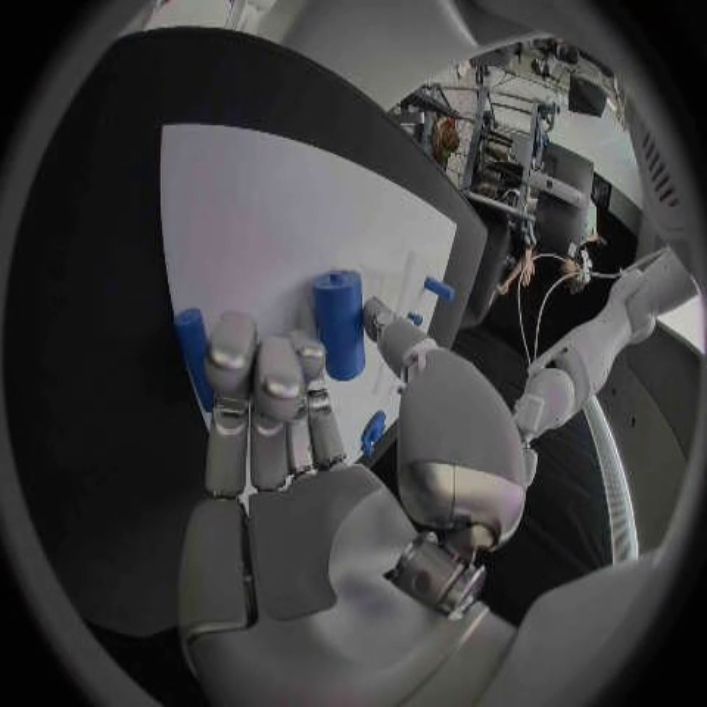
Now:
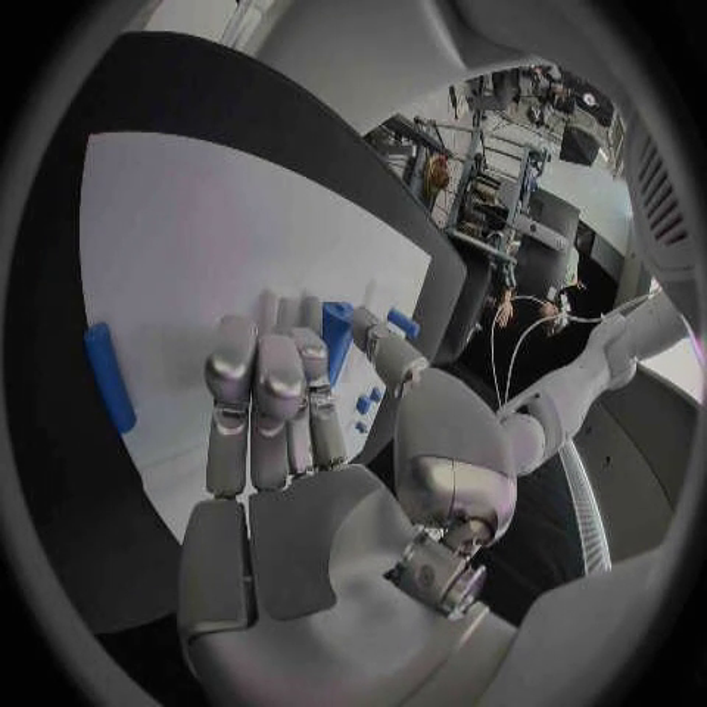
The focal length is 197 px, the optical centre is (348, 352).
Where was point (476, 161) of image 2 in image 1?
[485, 119]
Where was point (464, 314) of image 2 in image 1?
[486, 277]
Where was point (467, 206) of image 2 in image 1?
[481, 167]
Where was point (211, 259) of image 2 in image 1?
[283, 244]
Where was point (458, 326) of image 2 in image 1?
[481, 290]
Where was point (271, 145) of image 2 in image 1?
[325, 137]
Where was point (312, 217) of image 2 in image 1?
[363, 199]
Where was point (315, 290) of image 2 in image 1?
[367, 265]
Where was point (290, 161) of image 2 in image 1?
[342, 150]
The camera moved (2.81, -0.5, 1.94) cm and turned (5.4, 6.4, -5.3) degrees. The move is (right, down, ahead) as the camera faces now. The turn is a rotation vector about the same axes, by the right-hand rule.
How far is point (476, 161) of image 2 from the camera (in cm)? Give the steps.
Match in image 1: (485, 119)
Lens distortion: too large to triangulate
Depth ≈ 87.0 cm
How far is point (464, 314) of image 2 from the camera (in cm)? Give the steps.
Match in image 1: (486, 277)
Lens distortion: too large to triangulate
Depth ≈ 124.1 cm
